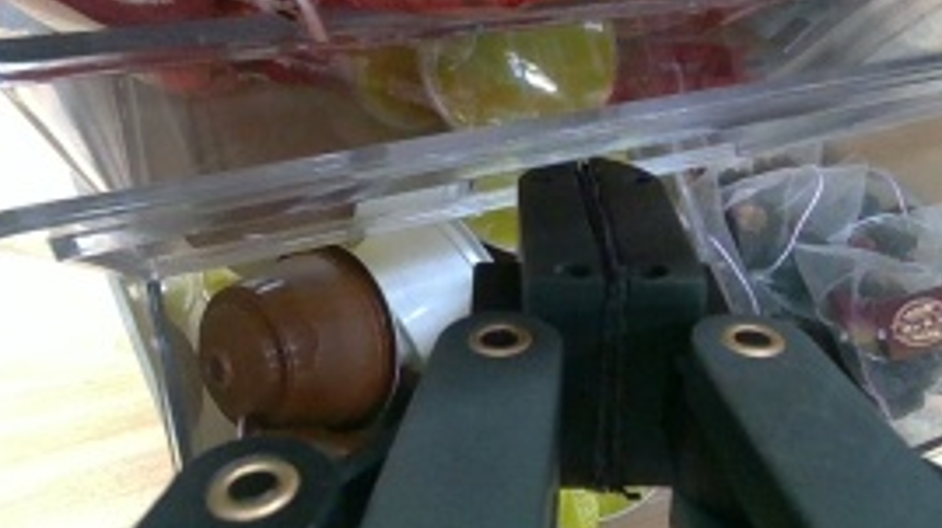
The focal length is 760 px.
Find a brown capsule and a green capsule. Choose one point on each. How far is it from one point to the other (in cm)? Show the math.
Brown capsule: at (299, 340), depth ≈ 17.8 cm
Green capsule: at (516, 68), depth ≈ 17.8 cm
Offset in the image plane ≈ 8.2 cm
Depth offset = 17.8 − 17.8 = 0.0 cm
Straight-line distance = √(offset in the image plane² + depth offset²) = √(8.2² + 0.0²) = 8.2 cm
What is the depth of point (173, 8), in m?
0.063
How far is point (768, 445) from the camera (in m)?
0.062
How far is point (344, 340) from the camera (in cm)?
18.2
